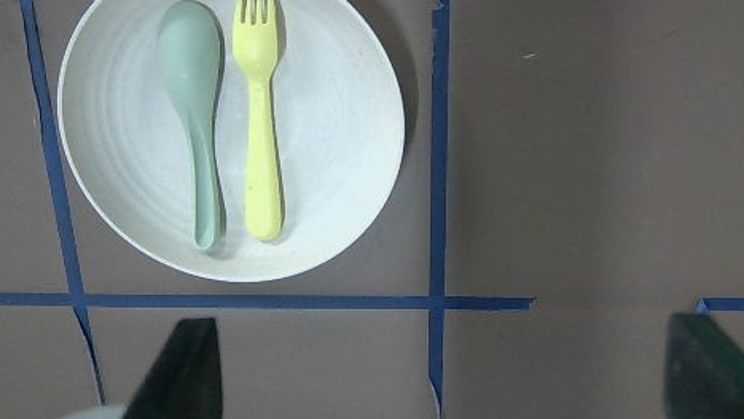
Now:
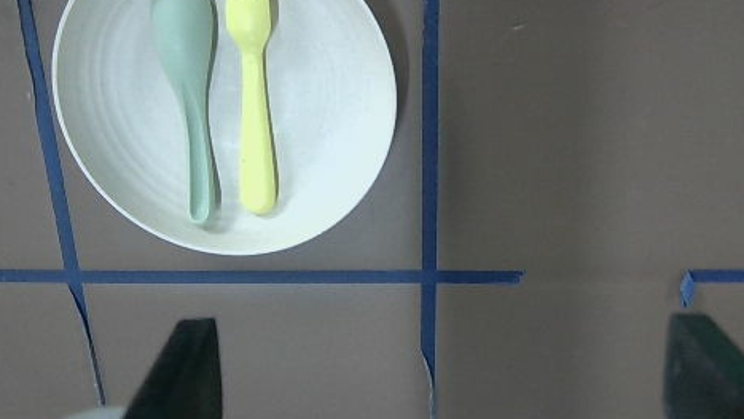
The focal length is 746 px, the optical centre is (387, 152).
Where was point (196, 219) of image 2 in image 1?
[201, 245]
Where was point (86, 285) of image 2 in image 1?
[91, 309]
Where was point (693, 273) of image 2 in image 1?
[708, 301]
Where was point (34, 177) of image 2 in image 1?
[41, 202]
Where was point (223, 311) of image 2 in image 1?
[228, 332]
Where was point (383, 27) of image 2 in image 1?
[391, 56]
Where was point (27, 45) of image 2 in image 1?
[34, 72]
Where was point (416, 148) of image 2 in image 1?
[425, 176]
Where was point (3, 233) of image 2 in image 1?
[11, 257]
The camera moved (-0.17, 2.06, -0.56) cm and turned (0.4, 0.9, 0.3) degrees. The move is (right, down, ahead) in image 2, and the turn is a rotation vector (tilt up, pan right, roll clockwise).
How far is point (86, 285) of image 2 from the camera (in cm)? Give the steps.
Match in image 1: (91, 309)
Lens distortion: small
With the camera's turn undone = (91, 309) rotated by (-0.4, -0.9, -0.3) degrees = (78, 317)
Shift in y = 317 - 285 = 32 px
Pixels from centre = 317 - 152 = 165 px
Depth = (focal length * move down - pixels from centre * move ahead) / shift = (746 * 2.06 - 165 * (-0.56)) / 32 = (1536.76 - (-92.4)) / 32 = 1629.16 / 32 = 50.9 cm
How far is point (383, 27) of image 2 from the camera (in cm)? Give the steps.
Match in image 1: (391, 56)
Lens distortion: small
With the camera's turn undone = (391, 56) rotated by (-0.4, -0.9, -0.3) degrees = (379, 61)
Shift in y = 61 - 27 = 34 px
Pixels from centre = 61 - 152 = -91 px
Depth = (focal length * move down - pixels from centre * move ahead) / shift = (746 * 2.06 - (-91) * (-0.56)) / 34 = (1536.76 - 50.96) / 34 = 1485.8 / 34 = 43.7 cm
